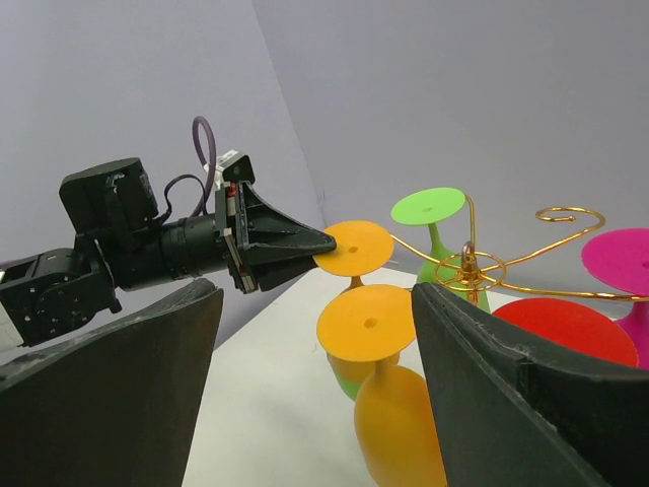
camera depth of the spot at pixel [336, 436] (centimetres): 59.3
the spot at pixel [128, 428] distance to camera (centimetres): 8.1
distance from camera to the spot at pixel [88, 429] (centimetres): 6.7
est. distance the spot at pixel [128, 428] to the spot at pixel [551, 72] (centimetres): 64.5
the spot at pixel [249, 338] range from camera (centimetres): 86.3
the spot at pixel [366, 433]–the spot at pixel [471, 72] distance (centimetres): 54.8
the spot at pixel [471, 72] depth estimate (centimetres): 61.5
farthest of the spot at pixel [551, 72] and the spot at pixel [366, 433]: spot at pixel [551, 72]
